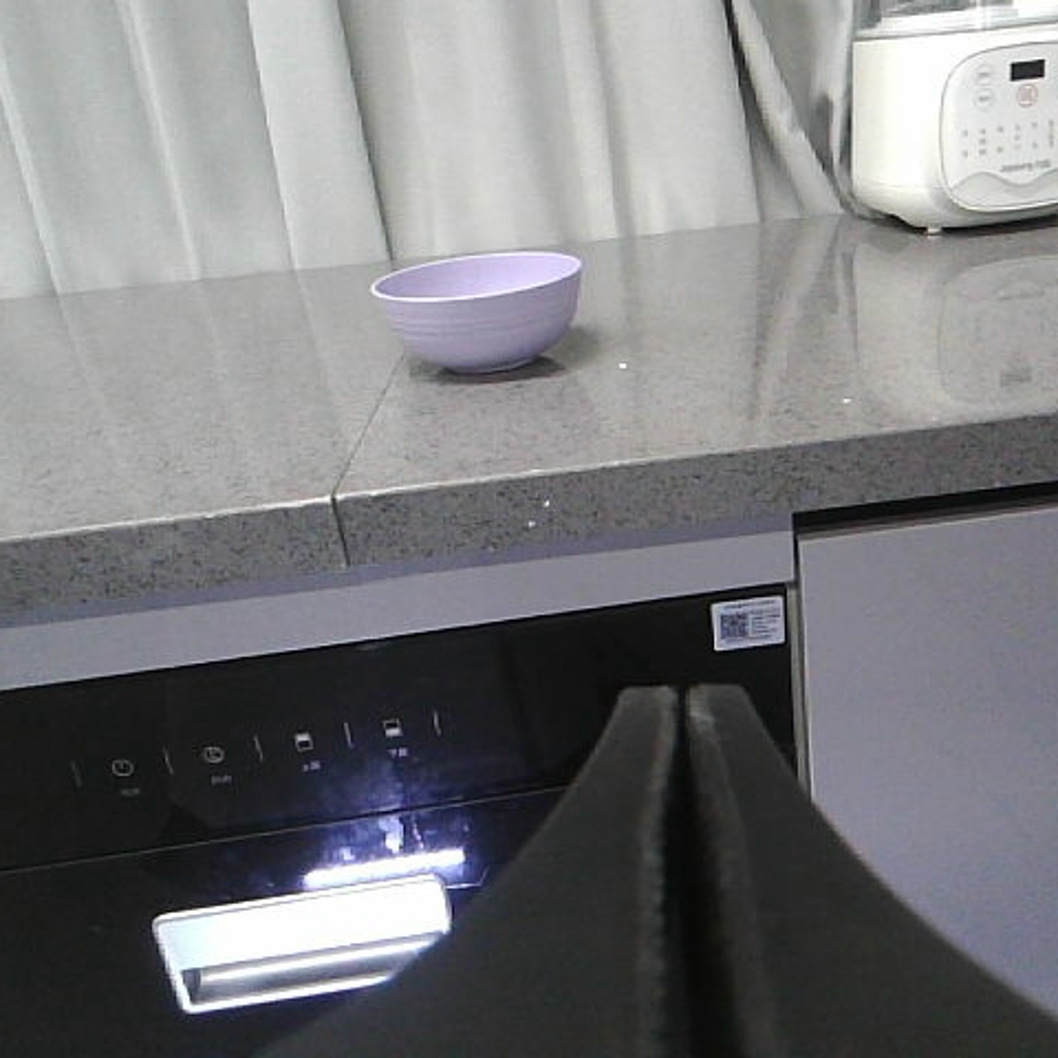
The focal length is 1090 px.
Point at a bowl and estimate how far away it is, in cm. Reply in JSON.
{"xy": [477, 314], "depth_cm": 65.1}
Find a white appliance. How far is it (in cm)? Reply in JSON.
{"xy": [977, 93], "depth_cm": 90.7}
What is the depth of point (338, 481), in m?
0.548
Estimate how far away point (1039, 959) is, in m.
0.724
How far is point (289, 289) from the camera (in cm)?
101.9
